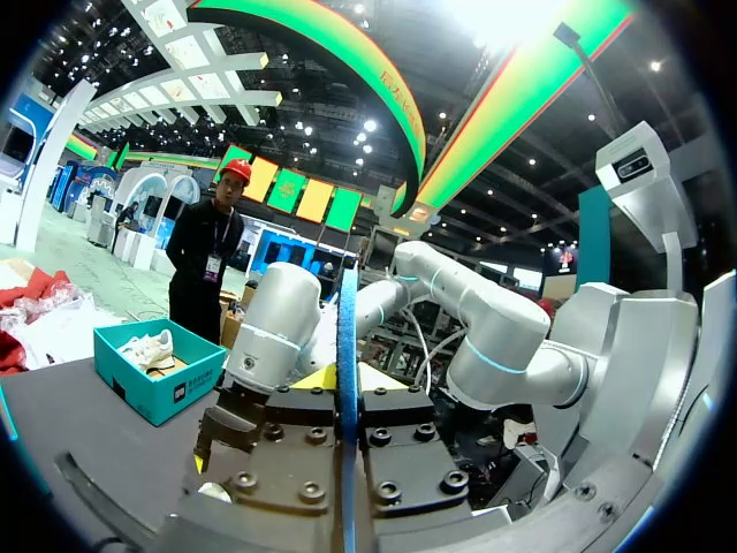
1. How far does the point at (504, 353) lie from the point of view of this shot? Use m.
0.287 metres
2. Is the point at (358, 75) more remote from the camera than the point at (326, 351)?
Yes
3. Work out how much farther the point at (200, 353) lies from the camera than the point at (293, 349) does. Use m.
0.380 metres
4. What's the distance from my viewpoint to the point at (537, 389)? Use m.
0.290 metres
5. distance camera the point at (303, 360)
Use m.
0.399 metres
